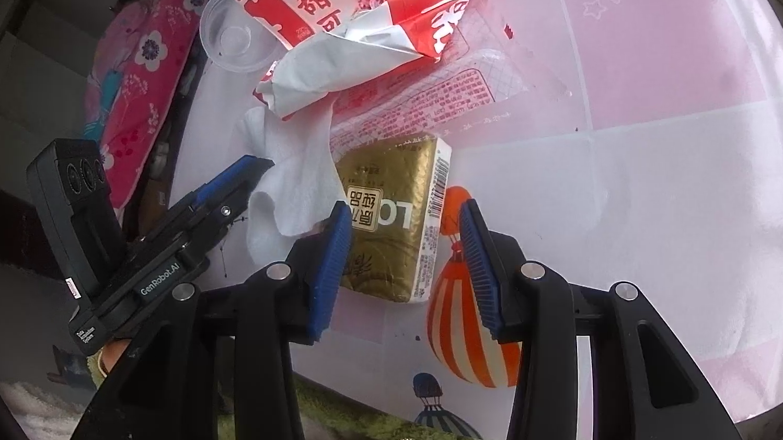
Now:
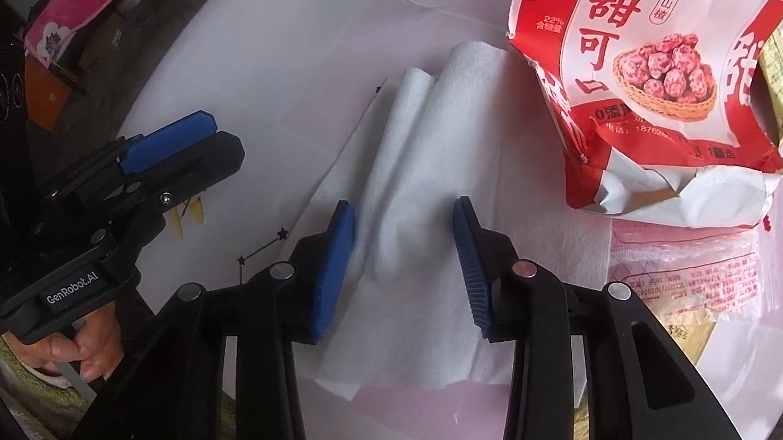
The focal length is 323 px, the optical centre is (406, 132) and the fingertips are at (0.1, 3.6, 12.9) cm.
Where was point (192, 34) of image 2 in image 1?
[181, 153]
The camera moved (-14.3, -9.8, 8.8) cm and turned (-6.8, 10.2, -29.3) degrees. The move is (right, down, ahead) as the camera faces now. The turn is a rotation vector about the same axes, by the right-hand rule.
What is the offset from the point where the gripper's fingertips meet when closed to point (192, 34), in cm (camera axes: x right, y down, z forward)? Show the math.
Match in image 1: (181, 153)
Lens distortion: too large to triangulate
Depth ≈ 16.4 cm
Right of the camera ≈ -13.6 cm
Down from the camera ≈ -6.2 cm
Offset = (right, down, depth) − fingertips = (-13.6, -6.2, 16.4) − (0.1, 3.6, 12.9) = (-13.7, -9.8, 3.5) cm
Between the fingers? no
